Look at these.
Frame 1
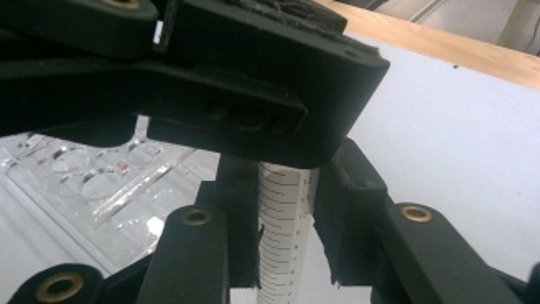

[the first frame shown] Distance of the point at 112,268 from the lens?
About 18.8 centimeters
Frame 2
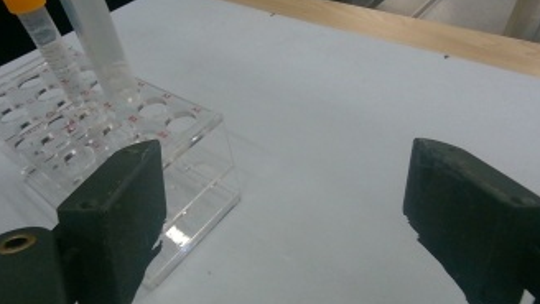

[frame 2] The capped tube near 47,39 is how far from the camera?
About 21.4 centimeters
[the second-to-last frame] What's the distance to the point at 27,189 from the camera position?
About 22.8 centimeters
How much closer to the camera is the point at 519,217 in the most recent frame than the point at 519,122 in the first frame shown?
20.1 centimeters
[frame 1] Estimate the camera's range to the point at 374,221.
About 8.5 centimeters
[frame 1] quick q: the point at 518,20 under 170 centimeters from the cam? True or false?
True
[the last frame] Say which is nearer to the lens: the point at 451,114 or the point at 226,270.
The point at 226,270
